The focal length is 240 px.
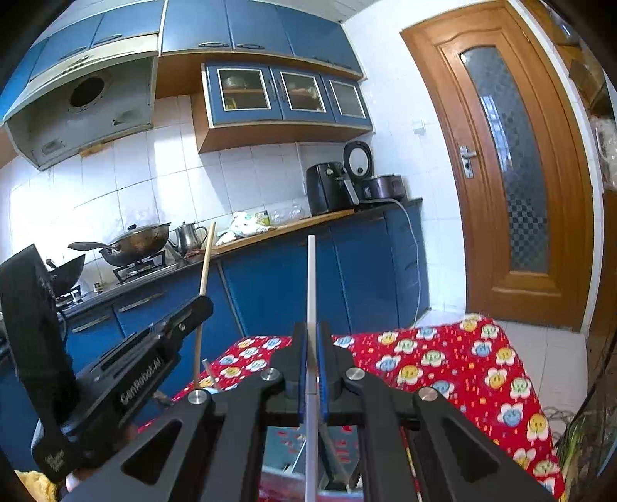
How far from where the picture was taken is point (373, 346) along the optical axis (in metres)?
0.396

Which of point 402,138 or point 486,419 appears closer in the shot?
point 486,419

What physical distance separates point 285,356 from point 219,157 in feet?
4.360

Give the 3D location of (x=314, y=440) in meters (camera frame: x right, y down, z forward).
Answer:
(0.003, 0.086, 0.096)

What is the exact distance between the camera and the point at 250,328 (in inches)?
30.63

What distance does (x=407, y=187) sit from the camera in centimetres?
138.8

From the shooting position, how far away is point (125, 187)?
86.8 centimetres

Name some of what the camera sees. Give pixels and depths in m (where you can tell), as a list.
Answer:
- gas stove (143, 265): 0.756 m
- dark counter (370, 211): 1.063 m
- lidded wok (135, 241): 0.657 m
- rice cooker (382, 185): 1.282 m
- extractor hood (85, 104)
- air fryer (328, 188): 1.181 m

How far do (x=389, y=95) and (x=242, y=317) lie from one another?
156.6 cm

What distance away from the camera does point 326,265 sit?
37.66 inches

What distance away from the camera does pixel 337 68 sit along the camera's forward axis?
1.099 m

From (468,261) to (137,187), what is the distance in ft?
6.130

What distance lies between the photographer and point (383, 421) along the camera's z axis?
57 mm

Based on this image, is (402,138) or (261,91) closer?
(261,91)

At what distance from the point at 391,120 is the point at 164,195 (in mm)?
1435

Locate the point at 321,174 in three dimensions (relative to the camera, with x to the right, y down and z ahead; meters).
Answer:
(0.060, -0.487, 1.165)

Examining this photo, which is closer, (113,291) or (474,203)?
(113,291)

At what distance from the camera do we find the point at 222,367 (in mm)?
428
